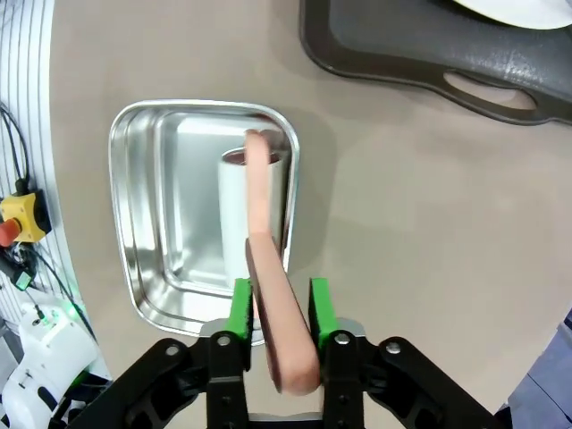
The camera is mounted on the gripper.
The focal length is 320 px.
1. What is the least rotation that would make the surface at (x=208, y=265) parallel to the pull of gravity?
89 degrees
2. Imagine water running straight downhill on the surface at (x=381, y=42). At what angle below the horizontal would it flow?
3 degrees
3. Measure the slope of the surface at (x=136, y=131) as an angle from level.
86 degrees
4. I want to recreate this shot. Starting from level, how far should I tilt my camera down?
67 degrees
